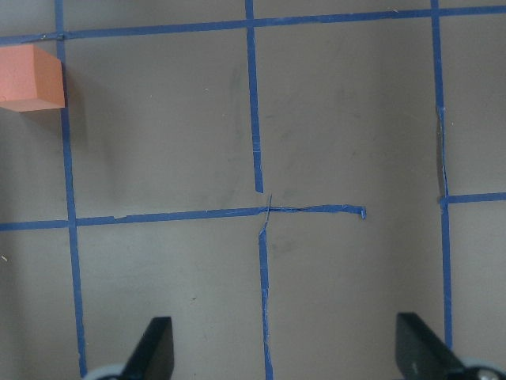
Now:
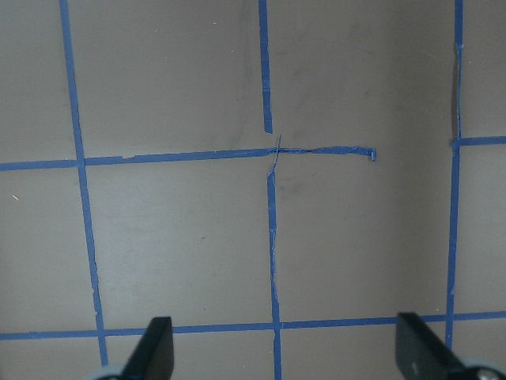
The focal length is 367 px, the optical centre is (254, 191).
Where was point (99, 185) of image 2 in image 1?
[89, 246]
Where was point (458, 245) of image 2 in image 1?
[453, 303]
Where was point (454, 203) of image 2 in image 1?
[446, 260]
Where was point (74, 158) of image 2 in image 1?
[66, 219]
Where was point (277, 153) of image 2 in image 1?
[268, 211]
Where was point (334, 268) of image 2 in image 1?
[329, 329]
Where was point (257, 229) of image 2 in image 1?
[249, 289]
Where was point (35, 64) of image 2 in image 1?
[32, 128]
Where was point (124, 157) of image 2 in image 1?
[116, 217]
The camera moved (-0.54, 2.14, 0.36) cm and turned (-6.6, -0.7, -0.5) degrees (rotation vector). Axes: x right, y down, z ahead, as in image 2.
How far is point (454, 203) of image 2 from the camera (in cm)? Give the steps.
Match in image 1: (446, 260)
Lens distortion: small
Corrected for the turn = (446, 260) rotated by (6.6, 0.7, 0.5) degrees = (448, 219)
Disparity in y = 219 - 203 = 16 px
Pixels from centre = 219 - 191 = 28 px
Depth = (focal length · move down - pixels from centre · move ahead) / disparity = (367 · 2.14 - 28 · 0.36) / 16 = (785.38 - 10.08) / 16 = 775.3 / 16 = 48.5 cm
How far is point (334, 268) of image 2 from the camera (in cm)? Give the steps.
Match in image 1: (329, 329)
Lens distortion: small
Corrected for the turn = (329, 329) rotated by (6.6, 0.7, 0.5) degrees = (330, 283)
Disparity in y = 283 - 268 = 15 px
Pixels from centre = 283 - 191 = 92 px
Depth = (focal length · move down - pixels from centre · move ahead) / disparity = (367 · 2.14 - 92 · 0.36) / 15 = (785.38 - 33.12) / 15 = 752.26 / 15 = 50.2 cm
